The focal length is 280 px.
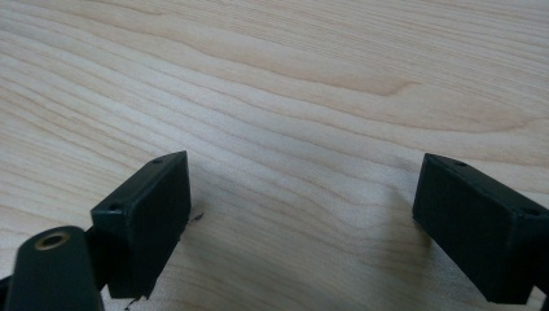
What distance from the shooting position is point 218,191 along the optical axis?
0.107 m

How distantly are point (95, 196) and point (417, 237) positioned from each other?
120 millimetres

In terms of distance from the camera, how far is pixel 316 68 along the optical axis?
13.5cm

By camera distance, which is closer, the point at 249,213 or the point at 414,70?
the point at 249,213

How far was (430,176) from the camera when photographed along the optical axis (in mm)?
83

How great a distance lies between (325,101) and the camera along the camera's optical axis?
12.6cm

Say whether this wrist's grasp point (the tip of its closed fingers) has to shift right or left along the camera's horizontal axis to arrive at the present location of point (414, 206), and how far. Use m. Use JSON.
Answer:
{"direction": "right", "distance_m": 0.043}

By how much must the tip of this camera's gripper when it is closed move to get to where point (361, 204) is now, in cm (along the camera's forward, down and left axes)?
(-0.8, 1.2, -2.4)

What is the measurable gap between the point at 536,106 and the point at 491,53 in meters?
0.034

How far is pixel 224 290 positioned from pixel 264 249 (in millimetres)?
18

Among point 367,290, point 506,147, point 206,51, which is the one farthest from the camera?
point 206,51

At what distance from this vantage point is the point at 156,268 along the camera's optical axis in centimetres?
7.1

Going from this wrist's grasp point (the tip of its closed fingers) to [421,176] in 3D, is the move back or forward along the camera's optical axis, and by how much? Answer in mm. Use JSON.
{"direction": "back", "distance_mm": 26}

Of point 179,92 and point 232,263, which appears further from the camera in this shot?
point 179,92

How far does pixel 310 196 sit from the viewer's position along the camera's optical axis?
0.106 meters

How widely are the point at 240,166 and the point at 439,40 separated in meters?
0.121

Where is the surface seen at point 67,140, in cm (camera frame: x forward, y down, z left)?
(11.7, -0.6, 8.6)

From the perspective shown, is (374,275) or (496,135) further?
(496,135)

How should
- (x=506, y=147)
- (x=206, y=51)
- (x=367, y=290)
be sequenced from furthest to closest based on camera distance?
(x=206, y=51) → (x=506, y=147) → (x=367, y=290)

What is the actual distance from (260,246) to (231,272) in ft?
0.043

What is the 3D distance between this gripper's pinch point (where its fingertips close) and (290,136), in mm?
15

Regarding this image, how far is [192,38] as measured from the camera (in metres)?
0.145

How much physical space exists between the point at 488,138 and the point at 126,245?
0.452 ft

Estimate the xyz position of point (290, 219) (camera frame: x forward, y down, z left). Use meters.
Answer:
(0.102, 0.023, -0.006)

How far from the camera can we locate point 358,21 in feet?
0.493

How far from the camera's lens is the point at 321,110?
124mm

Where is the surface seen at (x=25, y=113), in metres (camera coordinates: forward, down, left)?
(0.123, -0.018, 0.110)
